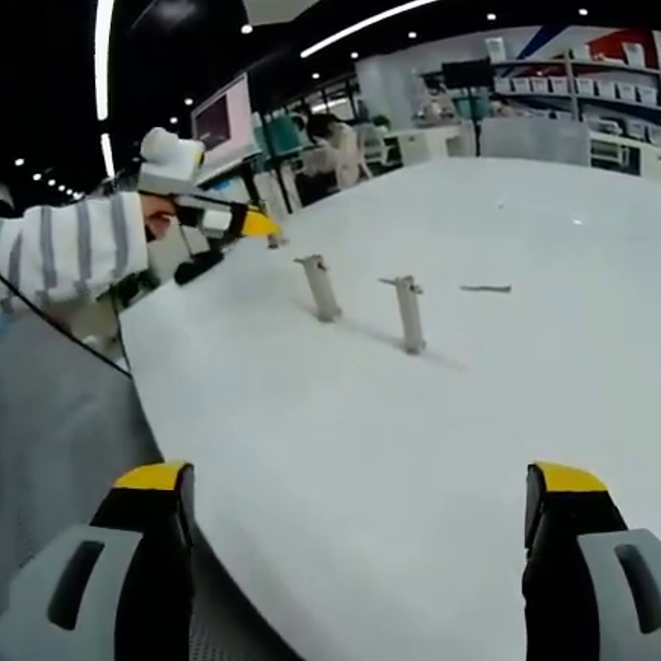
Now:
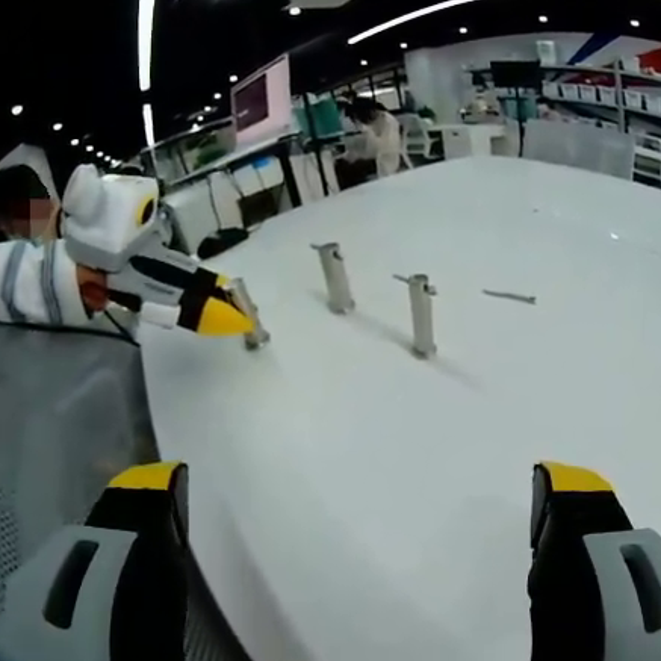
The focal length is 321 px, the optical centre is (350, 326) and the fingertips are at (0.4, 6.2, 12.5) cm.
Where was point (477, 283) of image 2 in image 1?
[454, 280]
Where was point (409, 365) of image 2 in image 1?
[399, 363]
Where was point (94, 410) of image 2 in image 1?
[95, 438]
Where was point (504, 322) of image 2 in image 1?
[485, 313]
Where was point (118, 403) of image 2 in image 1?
[116, 430]
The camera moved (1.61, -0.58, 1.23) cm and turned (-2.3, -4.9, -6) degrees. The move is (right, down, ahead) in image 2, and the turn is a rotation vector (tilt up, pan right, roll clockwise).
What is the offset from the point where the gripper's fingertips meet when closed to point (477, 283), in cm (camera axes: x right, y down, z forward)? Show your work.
Match in image 1: (454, 280)
Lens distortion: too large to triangulate
Estimated depth ~ 30.0 cm
Right of the camera ~ 12.6 cm
Down from the camera ~ -4.3 cm
Offset = (right, down, depth) - fingertips = (12.6, -4.3, 30.0) - (0.4, 6.2, 12.5) = (12.2, -10.5, 17.5) cm
Between the fingers? no
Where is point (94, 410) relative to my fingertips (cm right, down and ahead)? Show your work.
Match in image 1: (95, 438)
Lens distortion: noticeable, but triangulation still works here
Without the rotation = (95, 438) rotated by (2.3, 4.9, 6) degrees = (131, 394)
Disparity in x = 131 - 94 = 37 px
Pixels from centre = 131 - 350 = -219 px
Depth = (focal length * move right - pixels from centre * move ahead) / disparity = (321 * 1.61 - (-219) * 1.23) / 37 = (516.81 - (-269.37)) / 37 = 786.18 / 37 = 21.2 cm
Right of the camera ~ -22.8 cm
Down from the camera ~ 7.5 cm
Offset = (right, down, depth) - fingertips = (-22.8, 7.5, 21.2) - (0.4, 6.2, 12.5) = (-23.2, 1.3, 8.7) cm
Between the fingers? no
